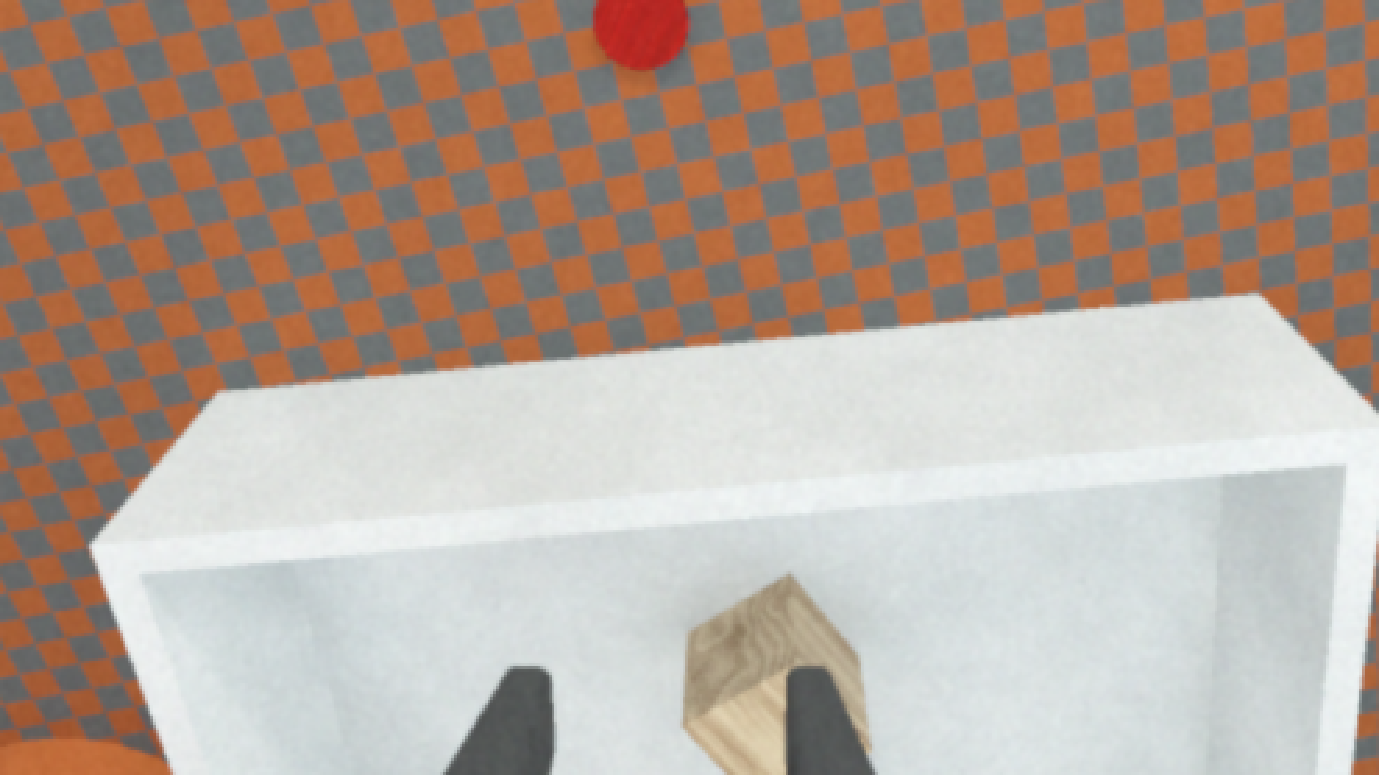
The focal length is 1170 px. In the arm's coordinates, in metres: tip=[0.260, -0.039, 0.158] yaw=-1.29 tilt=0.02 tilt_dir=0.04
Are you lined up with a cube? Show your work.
Cube: pixel (753, 684)
Going straight down, the gripper lands at: (703, 243)
Gap right in the image ~ 0.012 m
Gap up in the image ~ -0.095 m
Image right, in the arm's axes = (cos(yaw), sin(yaw)) = (cos(-1.29), sin(-1.29)) = (0.277, -0.961)
Image up, in the arm's axes = (-sin(yaw), cos(yaw)) = (0.961, 0.277)
Move = gap right * image right + gap up * image up = 0.012 * (0.277, -0.961) + (-0.095) * (0.961, 0.277) = (-0.088, -0.038) m
Goal = tip + move = (0.260, -0.039) + (-0.088, -0.038) = (0.172, -0.077) m
Length of the move = sqrt((-0.088)**2 + (-0.038)**2) = 0.096 m
Lined up (within 0.02 m)? 0.096 >= 0.02, so no
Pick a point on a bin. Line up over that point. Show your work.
Bin: pixel (970, 625)
Going straight down, the gripper lands at: (703, 243)
Gap right in the image ~ 0.070 m
Gap up in the image ~ -0.105 m
Image right, in the arm's axes = (cos(yaw), sin(yaw)) = (cos(-1.29), sin(-1.29)) = (0.277, -0.961)
Image up, in the arm's axes = (-sin(yaw), cos(yaw)) = (0.961, 0.277)
Move = gap right * image right + gap up * image up = 0.070 * (0.277, -0.961) + (-0.105) * (0.961, 0.277) = (-0.082, -0.096) m
Goal = tip + move = (0.260, -0.039) + (-0.082, -0.096) = (0.178, -0.135) m
Length of the move = sqrt((-0.082)**2 + (-0.096)**2) = 0.126 m
Lined up before the move (within 0.02 m)? 0.126 >= 0.02, so no
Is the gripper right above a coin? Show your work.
Coin: pixel (642, 20)
Going straight down, the gripper lands at: (703, 243)
Gap right in the image ~ -0.013 m
Gap up in the image ~ 0.052 m
Image right, in the arm's axes = (cos(yaw), sin(yaw)) = (cos(-1.29), sin(-1.29)) = (0.277, -0.961)
Image up, in the arm's axes = (-sin(yaw), cos(yaw)) = (0.961, 0.277)
Move = gap right * image right + gap up * image up = -0.013 * (0.277, -0.961) + 0.052 * (0.961, 0.277) = (0.046, 0.027) m
Goal = tip + move = (0.260, -0.039) + (0.046, 0.027) = (0.306, -0.012) m
Length of the move = sqrt(0.046**2 + 0.027**2) = 0.053 m
Lined up (within 0.02 m)? 0.053 >= 0.02, so no
